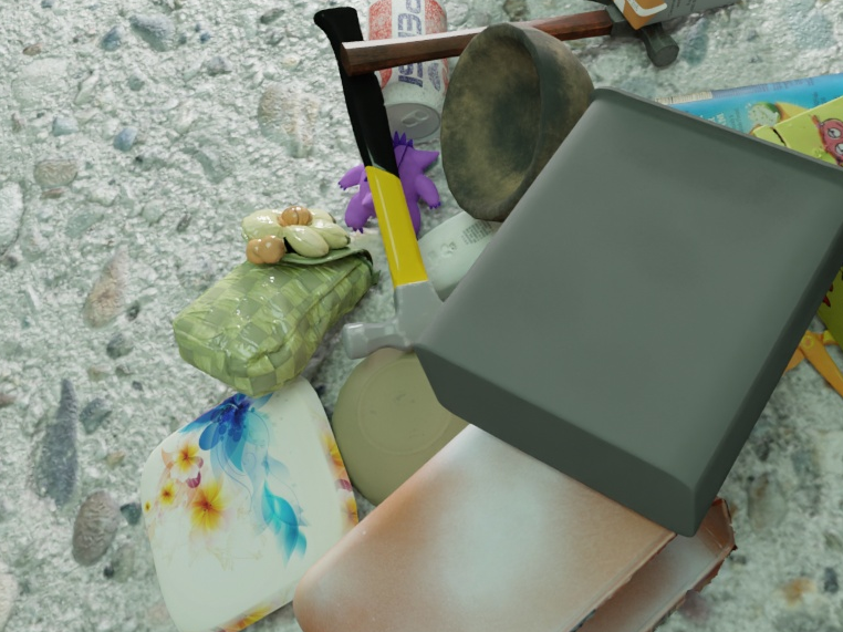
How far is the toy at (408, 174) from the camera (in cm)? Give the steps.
Edges: (346, 224), (438, 152)
Physical span ≈ 10.6 cm
Span in the image = √((438 - 346)² + (224 - 152)²) = 117 px
Focal length ≈ 1020 px
Distance = focal length × physical span / span in the image = 1020 × 10.6 / 117 = 92.4 cm
